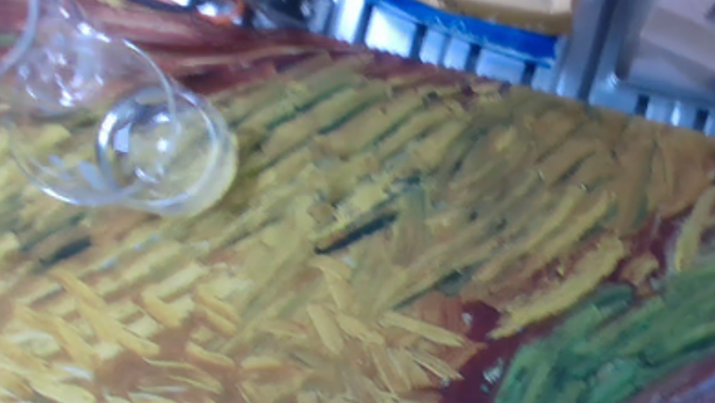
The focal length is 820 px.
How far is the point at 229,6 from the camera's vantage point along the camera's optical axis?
0.574 metres

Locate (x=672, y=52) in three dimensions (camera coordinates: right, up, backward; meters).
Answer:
(0.201, 0.096, -0.514)

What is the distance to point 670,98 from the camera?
524 millimetres

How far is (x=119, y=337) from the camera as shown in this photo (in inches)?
22.53

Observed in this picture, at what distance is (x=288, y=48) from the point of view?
57.1cm

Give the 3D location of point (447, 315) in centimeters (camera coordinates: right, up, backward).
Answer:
(5.9, -7.5, -53.9)

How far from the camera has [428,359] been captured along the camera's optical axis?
1.767 feet

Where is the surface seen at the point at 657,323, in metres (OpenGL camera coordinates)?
(0.194, -0.079, -0.518)

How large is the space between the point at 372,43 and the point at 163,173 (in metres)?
0.164

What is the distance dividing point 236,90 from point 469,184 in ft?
0.559

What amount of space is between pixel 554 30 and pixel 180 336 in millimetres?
315

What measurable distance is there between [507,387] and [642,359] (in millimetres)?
89

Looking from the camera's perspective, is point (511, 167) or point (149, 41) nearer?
point (511, 167)

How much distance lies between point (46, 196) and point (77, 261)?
49mm

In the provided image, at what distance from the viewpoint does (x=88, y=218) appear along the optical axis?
1.912 ft

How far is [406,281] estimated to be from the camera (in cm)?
54.6

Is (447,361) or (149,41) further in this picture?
(149,41)

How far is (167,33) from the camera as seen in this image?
23.07 inches

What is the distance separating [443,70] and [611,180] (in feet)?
0.441

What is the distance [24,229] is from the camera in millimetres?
589
